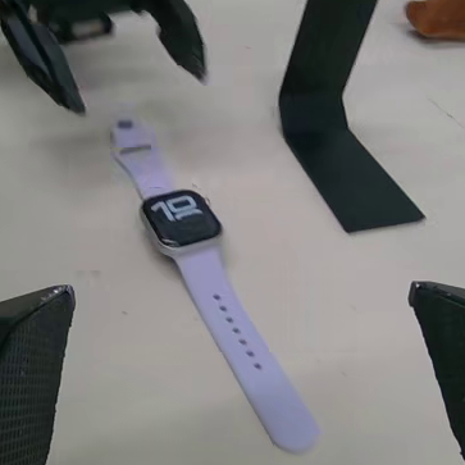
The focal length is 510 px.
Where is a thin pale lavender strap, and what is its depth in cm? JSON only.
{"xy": [282, 410], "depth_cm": 19.8}
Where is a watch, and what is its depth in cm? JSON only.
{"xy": [185, 229], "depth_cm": 24.4}
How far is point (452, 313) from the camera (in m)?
0.088
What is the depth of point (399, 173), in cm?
32.1
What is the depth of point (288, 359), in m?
0.214
